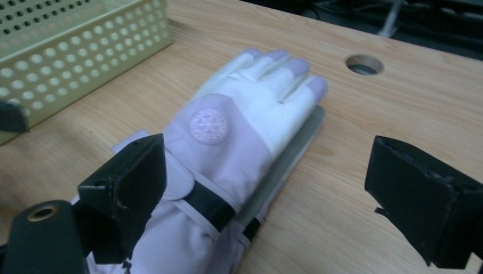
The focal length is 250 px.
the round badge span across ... 2.6 cm.
